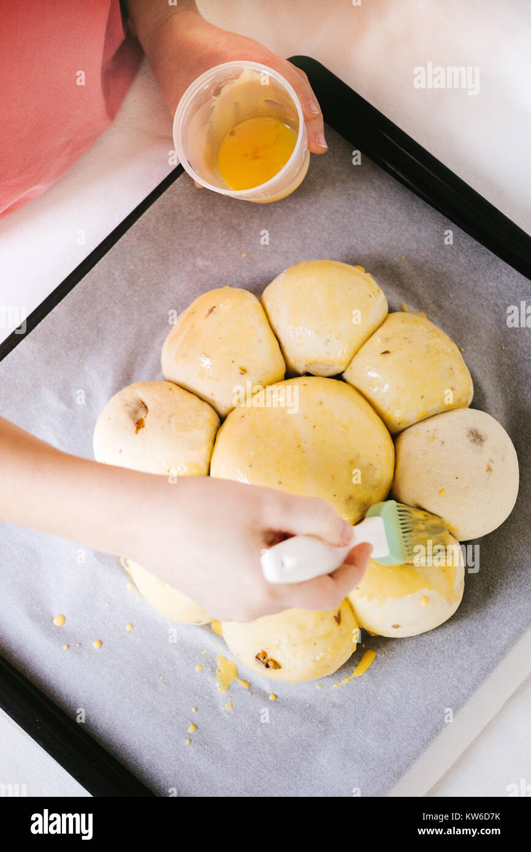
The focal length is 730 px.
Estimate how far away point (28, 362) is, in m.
0.572
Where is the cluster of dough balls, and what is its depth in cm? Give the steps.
Location: (319, 445)
Edge pixels: (199, 298), (455, 608)
Apparent size = sqrt((455 - 199)^2 + (608 - 298)^2) = 402 px
Physical size ≈ 27.1 cm
Distance from the camera = focal length * physical size / apparent size = 730 * 27.1 / 402 = 49.2 cm
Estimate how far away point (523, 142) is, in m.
0.554
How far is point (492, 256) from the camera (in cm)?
55.5
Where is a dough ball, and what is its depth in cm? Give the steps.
Location: (309, 444)
Edge pixels: (221, 427), (393, 461)
Apparent size = sqrt((393 - 221)^2 + (461 - 427)^2) = 175 px
Physical size ≈ 11.4 cm
Distance from the camera = focal length * physical size / apparent size = 730 * 11.4 / 175 = 47.6 cm
